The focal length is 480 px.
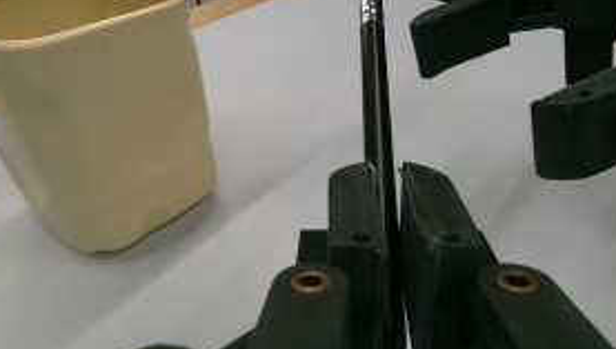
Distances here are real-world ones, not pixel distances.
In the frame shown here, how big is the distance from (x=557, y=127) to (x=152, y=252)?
19.2cm

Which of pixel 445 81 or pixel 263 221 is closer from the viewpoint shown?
pixel 263 221

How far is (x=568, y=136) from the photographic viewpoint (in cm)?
11.1

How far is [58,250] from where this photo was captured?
242 millimetres

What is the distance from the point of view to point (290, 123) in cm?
32.9

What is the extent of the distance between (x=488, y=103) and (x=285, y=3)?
0.874 ft

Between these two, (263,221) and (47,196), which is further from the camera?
(263,221)

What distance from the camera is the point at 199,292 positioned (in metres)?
0.219

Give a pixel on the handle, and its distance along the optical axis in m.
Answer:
(374, 78), 0.115 m

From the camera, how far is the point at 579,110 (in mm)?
107

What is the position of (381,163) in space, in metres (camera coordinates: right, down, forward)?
(0.015, -0.002, 0.097)

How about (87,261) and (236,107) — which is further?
(236,107)

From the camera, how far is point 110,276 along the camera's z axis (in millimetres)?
227

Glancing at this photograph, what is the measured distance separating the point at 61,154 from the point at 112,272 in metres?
0.065

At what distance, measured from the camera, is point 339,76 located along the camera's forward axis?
1.259ft

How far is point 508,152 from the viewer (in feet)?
0.974

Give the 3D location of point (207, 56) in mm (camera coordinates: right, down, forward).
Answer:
(-84, -100, 416)

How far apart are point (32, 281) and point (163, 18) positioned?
0.133 metres
